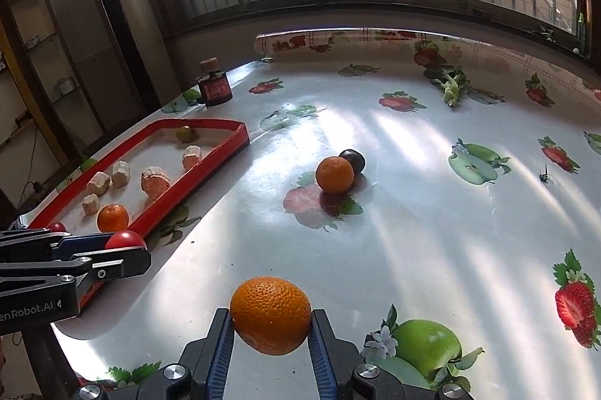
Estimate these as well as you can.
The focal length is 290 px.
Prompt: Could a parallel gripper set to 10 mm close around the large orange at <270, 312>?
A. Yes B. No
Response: B. No

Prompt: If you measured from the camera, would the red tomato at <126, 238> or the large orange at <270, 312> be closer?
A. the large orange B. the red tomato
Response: A. the large orange

